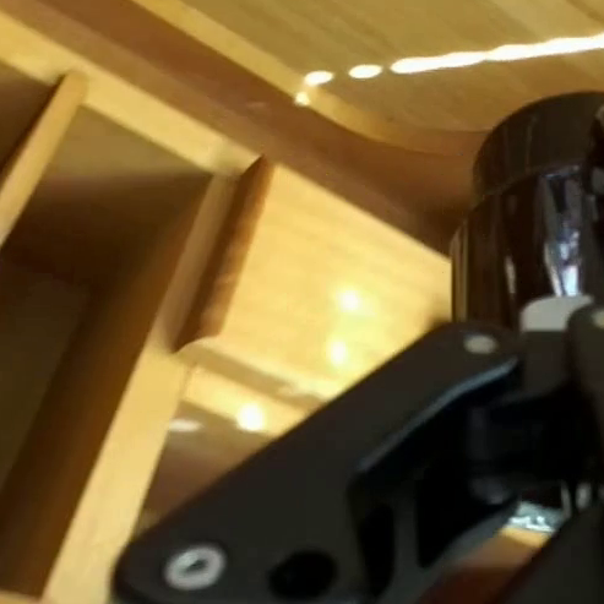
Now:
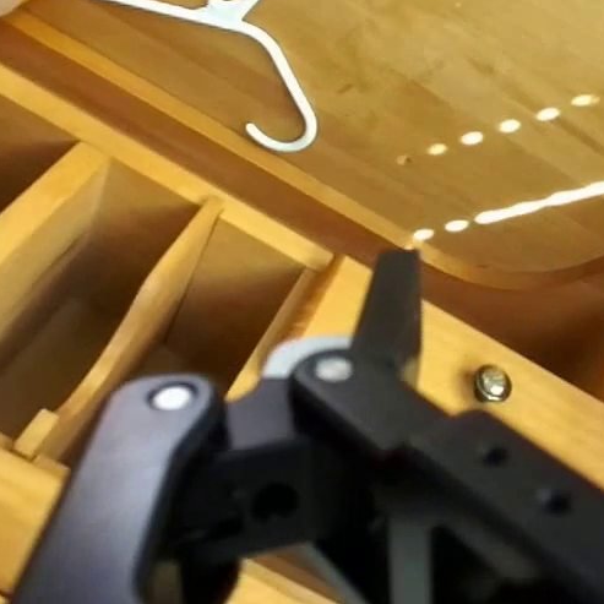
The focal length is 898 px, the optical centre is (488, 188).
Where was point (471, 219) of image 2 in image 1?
[385, 66]
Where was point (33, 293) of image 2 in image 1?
out of view
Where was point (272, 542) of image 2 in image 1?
on the gripper
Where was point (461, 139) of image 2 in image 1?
out of view
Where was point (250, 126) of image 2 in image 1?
out of view
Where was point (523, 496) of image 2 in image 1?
on the gripper
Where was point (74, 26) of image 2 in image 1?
out of view
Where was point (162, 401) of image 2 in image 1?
on the gripper
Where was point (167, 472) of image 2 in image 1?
on the gripper
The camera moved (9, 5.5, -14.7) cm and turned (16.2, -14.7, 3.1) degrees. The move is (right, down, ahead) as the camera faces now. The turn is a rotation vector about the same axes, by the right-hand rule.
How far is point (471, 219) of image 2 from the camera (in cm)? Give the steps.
Same point in image 1: (385, 66)
Lens distortion: small
Corrected for the turn = (385, 66) rotated by (-16.2, 14.7, -3.1) degrees = (619, 322)
Parallax in x = 619 − 471 = 148 px
Pixels from centre = 619 − 488 = 131 px
Depth = (focal length × move right − pixels from centre × move ahead) / parallax = (898 × 9 − 131 × (-14.7)) / 148 = (8082 − (-1925.7)) / 148 = 10007.7 / 148 = 67.6 cm
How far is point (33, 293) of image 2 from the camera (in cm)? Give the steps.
Same point in image 1: out of view, so can't triangulate
Depth ≈ 49.7 cm
